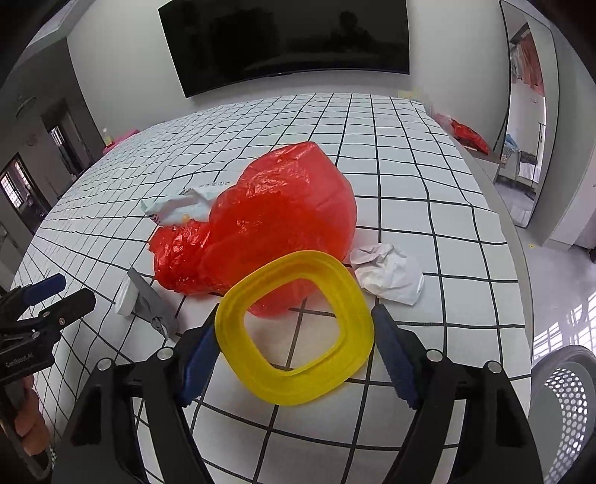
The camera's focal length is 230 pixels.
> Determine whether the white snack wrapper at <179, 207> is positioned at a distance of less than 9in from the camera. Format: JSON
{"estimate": true}
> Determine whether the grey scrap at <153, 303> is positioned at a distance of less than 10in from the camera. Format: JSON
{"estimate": true}
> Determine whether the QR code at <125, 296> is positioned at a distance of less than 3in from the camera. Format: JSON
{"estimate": false}
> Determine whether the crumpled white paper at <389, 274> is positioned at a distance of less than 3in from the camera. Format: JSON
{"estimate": false}
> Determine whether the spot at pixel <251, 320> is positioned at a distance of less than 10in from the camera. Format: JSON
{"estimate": true}
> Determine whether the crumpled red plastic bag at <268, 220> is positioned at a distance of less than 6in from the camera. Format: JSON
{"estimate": true}
